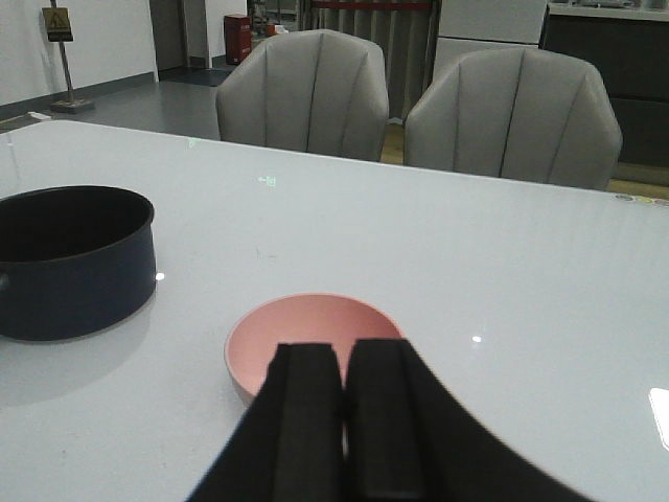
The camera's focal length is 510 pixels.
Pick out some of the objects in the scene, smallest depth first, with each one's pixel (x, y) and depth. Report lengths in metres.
black pot: [75, 260]; 0.431 m
pink bowl: [336, 320]; 0.448 m
gray chair: [526, 114]; 1.238 m
gray chair: [323, 92]; 1.395 m

